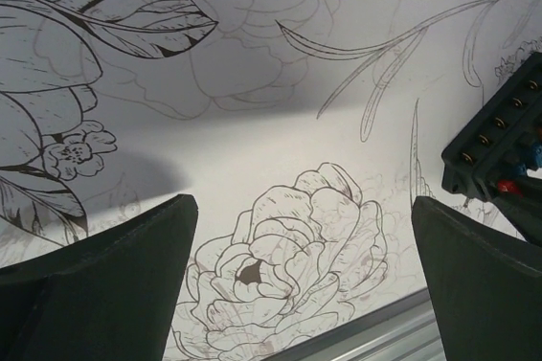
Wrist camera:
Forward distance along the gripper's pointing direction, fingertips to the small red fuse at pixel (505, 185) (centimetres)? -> About 4.6 cm
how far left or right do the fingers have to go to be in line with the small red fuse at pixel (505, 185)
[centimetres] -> 12.3 cm to the right
